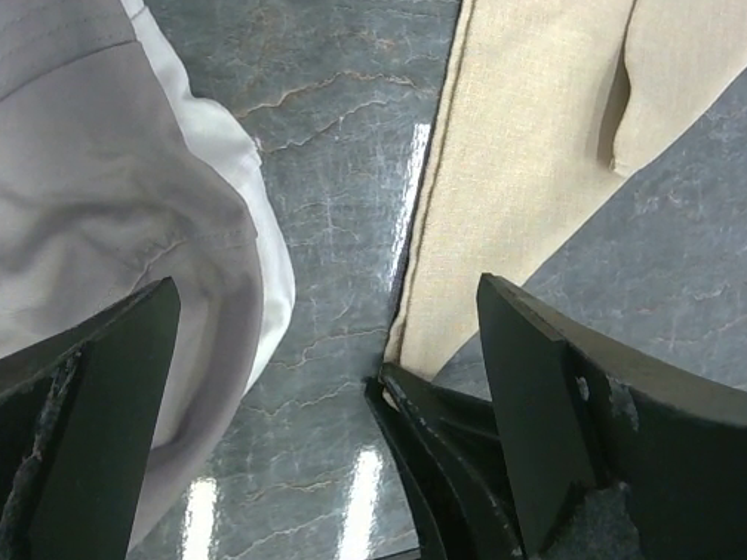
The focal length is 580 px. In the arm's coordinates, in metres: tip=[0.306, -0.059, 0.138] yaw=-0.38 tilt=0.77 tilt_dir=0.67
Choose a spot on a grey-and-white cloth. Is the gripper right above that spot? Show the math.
Grey-and-white cloth: at (28, 141)
Where the gripper would land: (246, 231)
Offset right in the picture ≈ -0.067 m
Offset up in the picture ≈ 0.033 m
Picture right, in the arm's axes = (cos(yaw), sin(yaw)) = (cos(-0.38), sin(-0.38)) = (0.929, -0.371)
Picture up, in the arm's axes = (-sin(yaw), cos(yaw)) = (0.371, 0.929)
Move = offset right × picture right + offset up × picture up = -0.067 × (0.929, -0.371) + 0.033 × (0.371, 0.929) = (-0.050, 0.056) m
Goal = tip + move = (0.306, -0.059) + (-0.050, 0.056) = (0.256, -0.003) m
Length of the move = √((-0.050)² + 0.056²) = 0.075 m
Lined up (within 0.02 m)? 0.075 ≥ 0.02, so no
